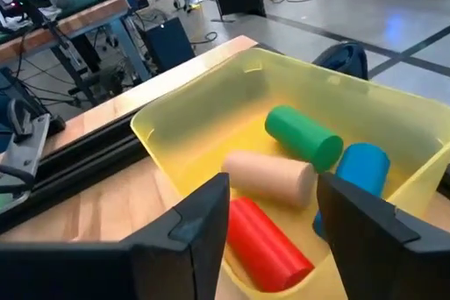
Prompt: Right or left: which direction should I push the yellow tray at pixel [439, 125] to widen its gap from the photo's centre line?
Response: right

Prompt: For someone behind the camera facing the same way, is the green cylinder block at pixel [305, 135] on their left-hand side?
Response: no

